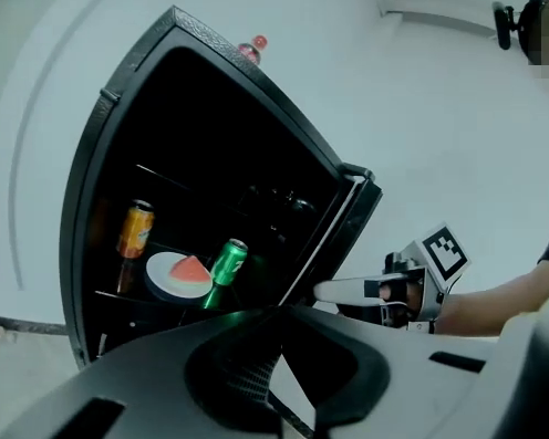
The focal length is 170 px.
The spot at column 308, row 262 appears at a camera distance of 30.5 cm.
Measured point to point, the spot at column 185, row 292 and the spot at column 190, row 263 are 6.8 cm apart.
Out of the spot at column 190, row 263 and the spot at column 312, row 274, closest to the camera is the spot at column 312, row 274.
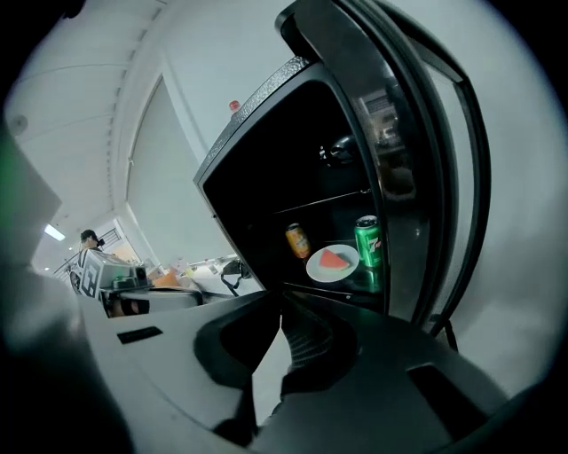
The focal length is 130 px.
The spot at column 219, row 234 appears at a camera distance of 110.6 cm.
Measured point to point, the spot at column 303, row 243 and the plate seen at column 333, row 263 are 12.5 cm apart.
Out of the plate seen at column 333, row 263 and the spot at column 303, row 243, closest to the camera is the plate seen at column 333, row 263.
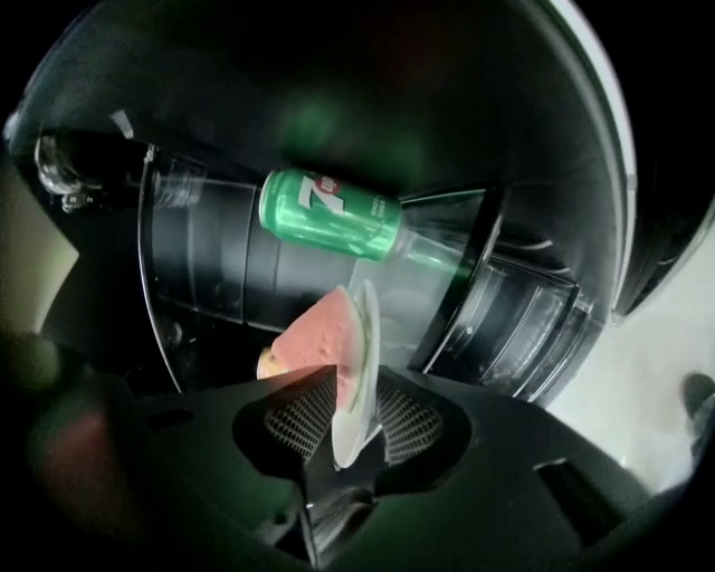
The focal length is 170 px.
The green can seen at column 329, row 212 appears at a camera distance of 11.0 cm.
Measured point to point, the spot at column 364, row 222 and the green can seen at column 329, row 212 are 2.6 cm apart.
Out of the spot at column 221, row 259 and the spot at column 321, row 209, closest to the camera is the spot at column 321, row 209.
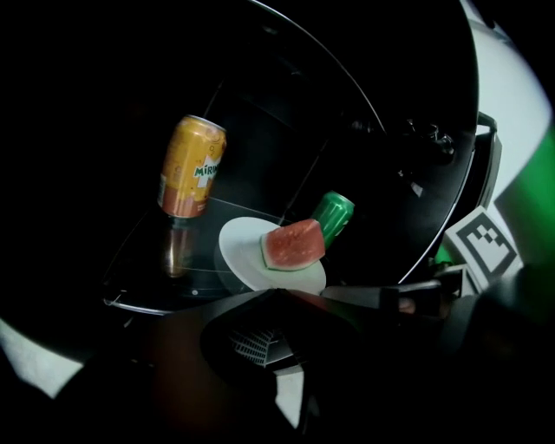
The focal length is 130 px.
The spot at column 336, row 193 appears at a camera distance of 22.1 cm.
